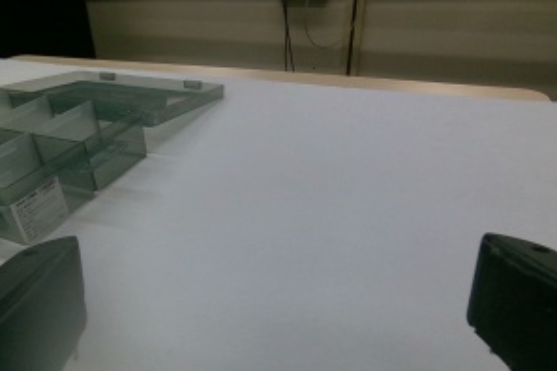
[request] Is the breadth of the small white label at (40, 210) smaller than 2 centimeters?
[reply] no
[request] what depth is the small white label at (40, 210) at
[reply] about 9.4 inches
